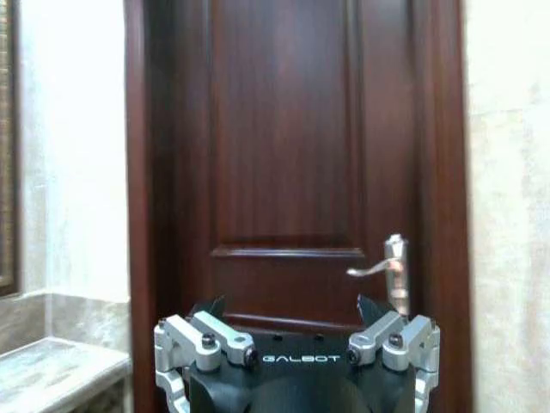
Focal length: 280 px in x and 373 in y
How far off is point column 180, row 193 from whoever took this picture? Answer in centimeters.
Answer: 86.5 centimeters from the camera.
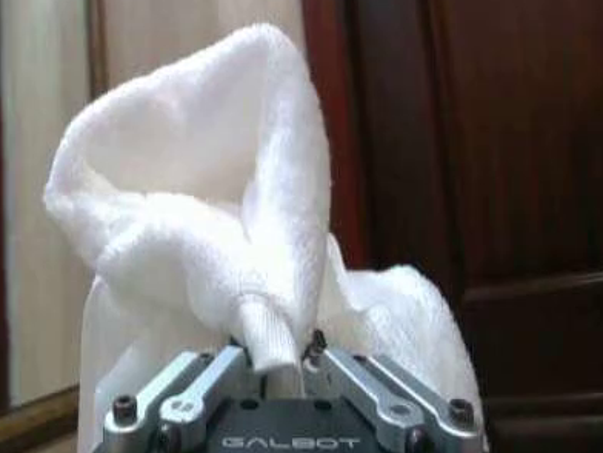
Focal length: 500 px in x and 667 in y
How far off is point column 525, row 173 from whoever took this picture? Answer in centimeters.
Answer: 88.0 centimeters from the camera.
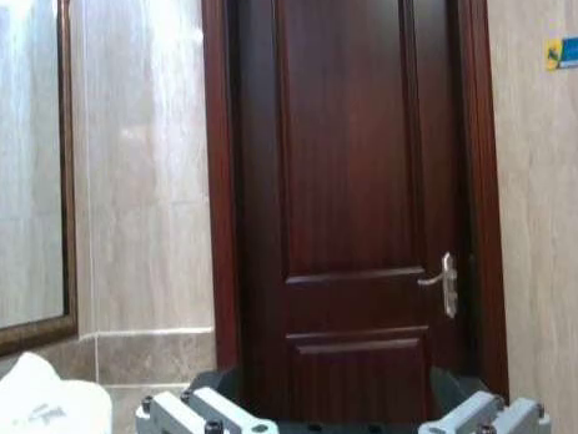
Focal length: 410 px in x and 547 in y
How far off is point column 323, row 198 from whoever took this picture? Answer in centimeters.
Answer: 129.1 centimeters from the camera.
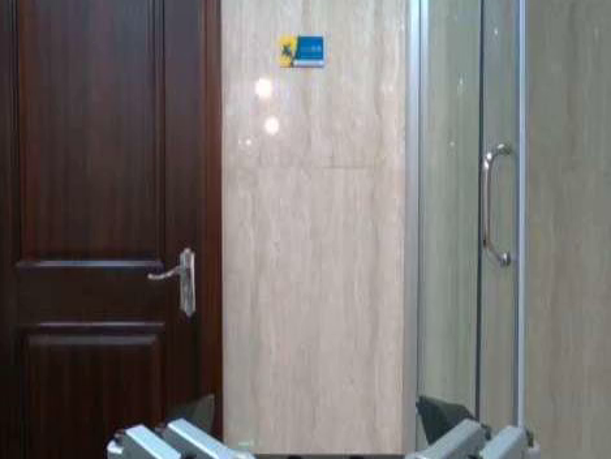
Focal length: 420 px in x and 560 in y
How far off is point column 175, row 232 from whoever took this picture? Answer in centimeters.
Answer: 124.9 centimeters from the camera.
